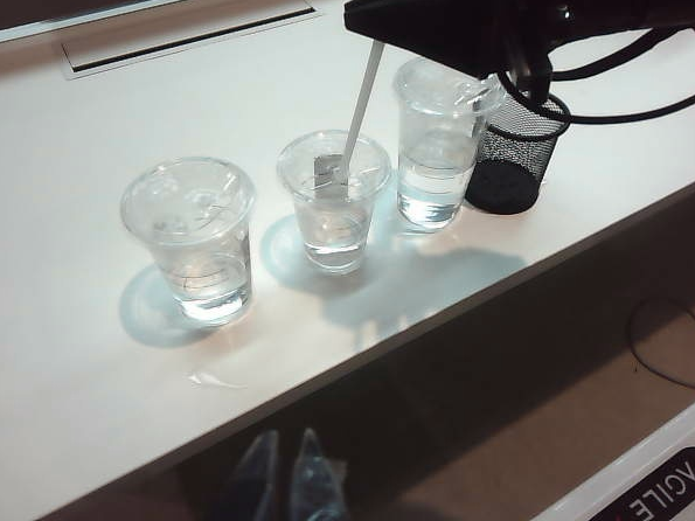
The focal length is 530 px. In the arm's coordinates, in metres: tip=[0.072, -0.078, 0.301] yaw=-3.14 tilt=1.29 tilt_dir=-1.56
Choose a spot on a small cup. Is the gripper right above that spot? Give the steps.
Small cup: at (334, 200)
Where the gripper would land: below the image
Offset right in the image ≈ -0.007 m
Offset up in the image ≈ 0.284 m
Image right, in the arm's axes = (cos(yaw), sin(yaw)) = (cos(-3.14), sin(-3.14)) = (-1.000, -0.002)
Image up, in the arm's axes = (-sin(yaw), cos(yaw)) = (0.002, -1.000)
Move = offset right × image right + offset up × image up = -0.007 × (-1.000, -0.002) + 0.284 × (0.002, -1.000) = (0.008, -0.284) m
Target = tip + move = (0.072, -0.078) + (0.008, -0.284) = (0.080, -0.362) m
Length of the move = √(0.008² + (-0.284)²) = 0.284 m
Lined up (within 0.02 m)? 0.284 ≥ 0.02, so no
